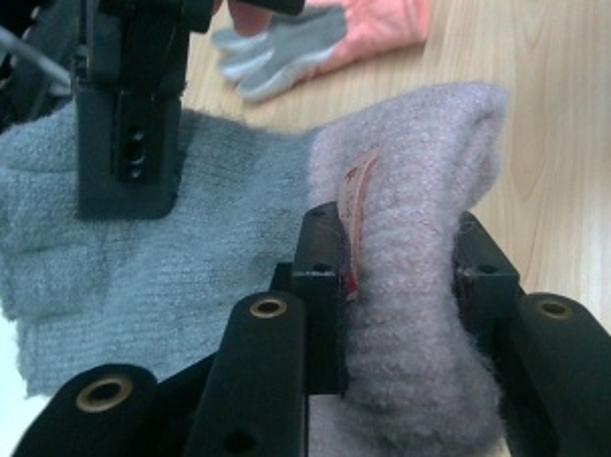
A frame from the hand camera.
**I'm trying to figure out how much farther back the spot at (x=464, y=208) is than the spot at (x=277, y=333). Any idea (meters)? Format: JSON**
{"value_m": 0.028}

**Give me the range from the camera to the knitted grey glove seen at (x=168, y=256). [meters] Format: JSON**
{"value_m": 0.127}

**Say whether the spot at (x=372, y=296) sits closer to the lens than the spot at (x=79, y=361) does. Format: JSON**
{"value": true}

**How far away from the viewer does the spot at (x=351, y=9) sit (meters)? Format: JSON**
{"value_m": 0.369}

